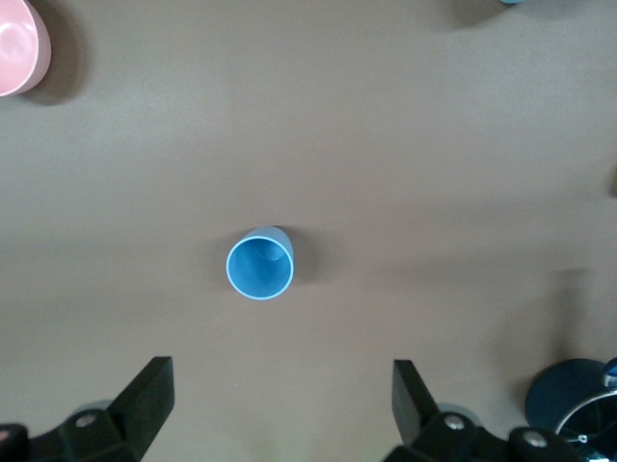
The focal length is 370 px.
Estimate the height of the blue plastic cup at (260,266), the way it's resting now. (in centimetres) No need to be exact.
10 centimetres
